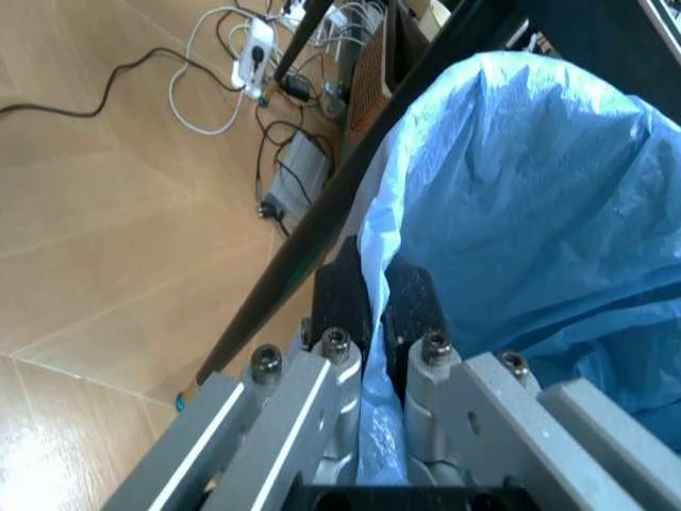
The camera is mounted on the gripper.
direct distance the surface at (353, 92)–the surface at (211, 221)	62 cm.
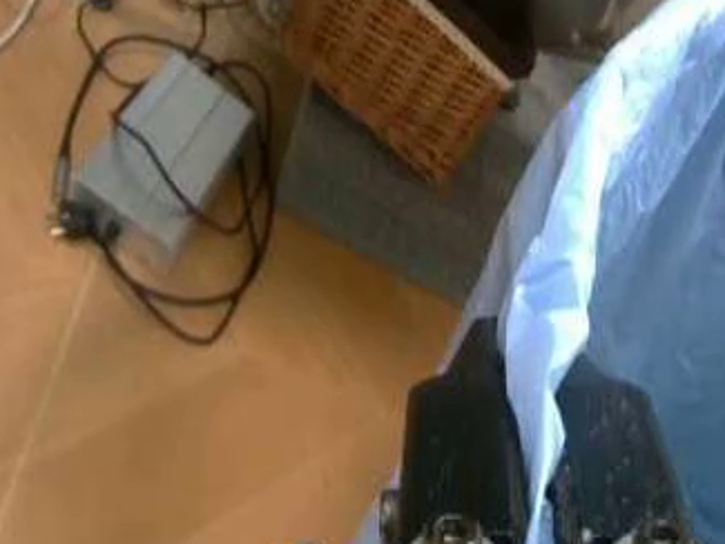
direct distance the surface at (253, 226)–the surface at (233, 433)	27 cm.
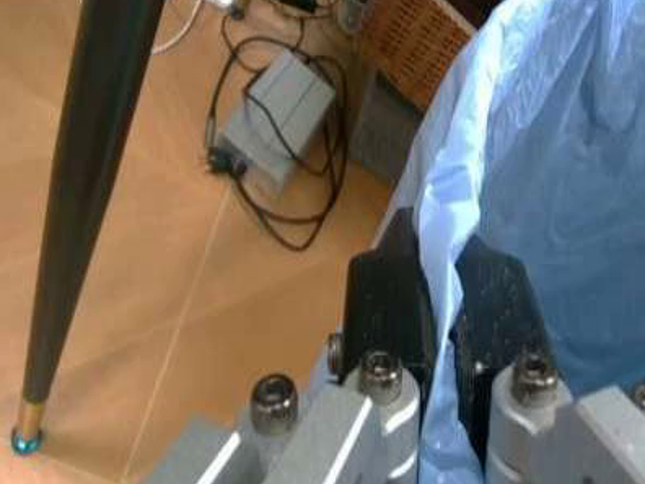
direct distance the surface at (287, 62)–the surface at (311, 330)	46 cm.
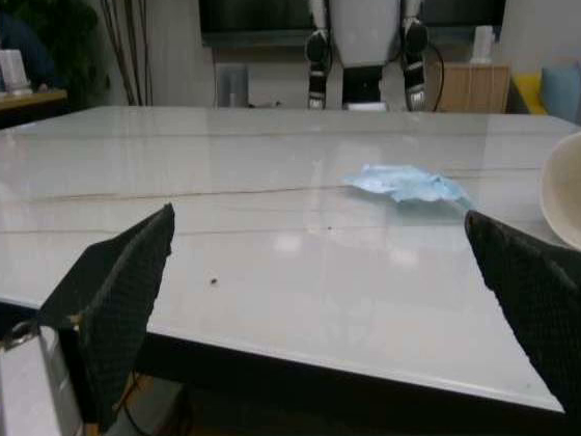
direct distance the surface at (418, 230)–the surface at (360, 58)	72 cm.
